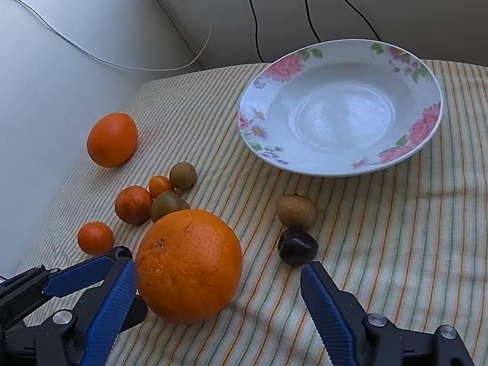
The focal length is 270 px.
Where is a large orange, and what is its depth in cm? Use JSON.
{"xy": [189, 265], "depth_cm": 13.7}
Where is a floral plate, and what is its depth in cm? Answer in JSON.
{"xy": [418, 134], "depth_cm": 14.2}
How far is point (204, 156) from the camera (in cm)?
27.4
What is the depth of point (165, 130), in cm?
34.2
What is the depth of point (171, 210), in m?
0.22
